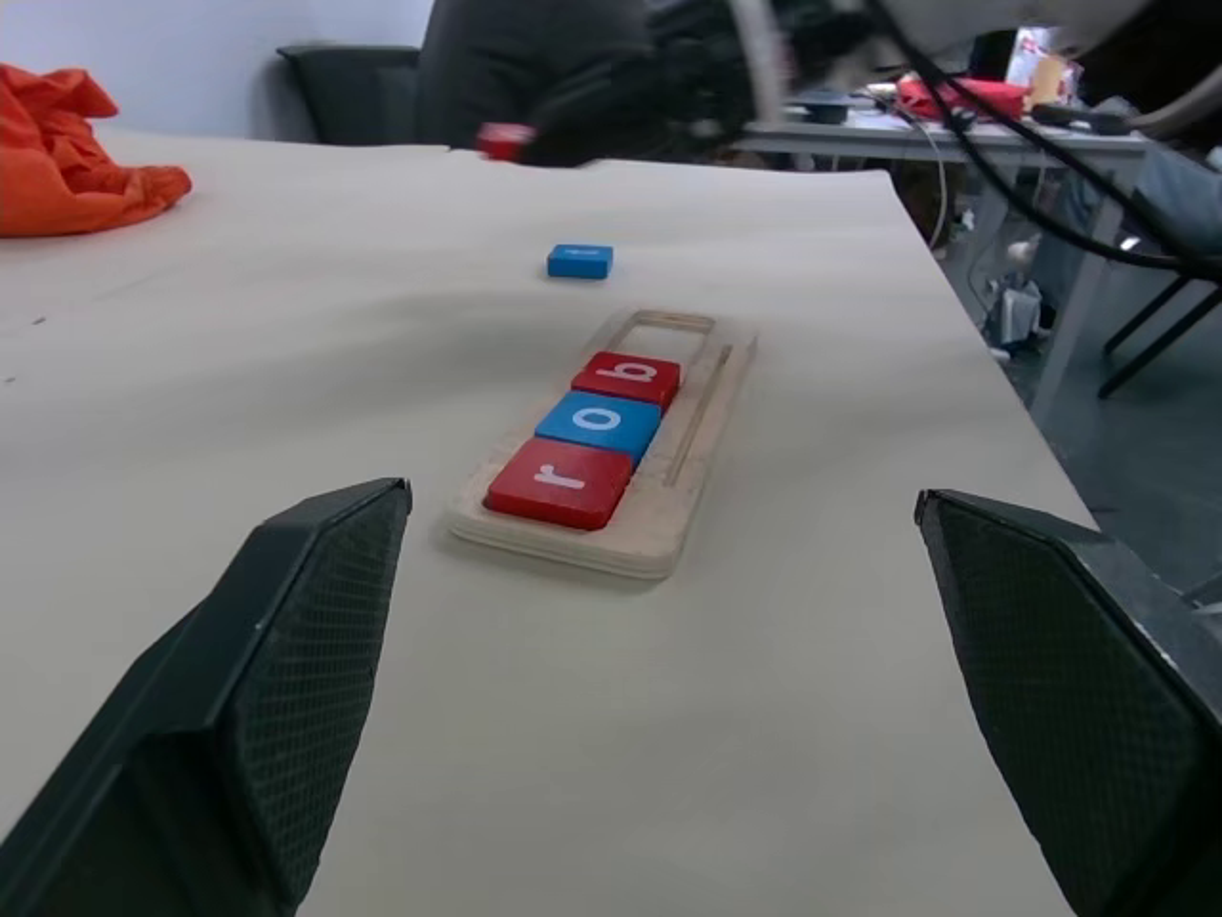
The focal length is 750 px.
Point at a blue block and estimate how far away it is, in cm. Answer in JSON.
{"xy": [577, 260], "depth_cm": 40.2}
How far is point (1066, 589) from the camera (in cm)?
7.1
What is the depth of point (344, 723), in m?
0.077
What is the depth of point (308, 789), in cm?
6.9
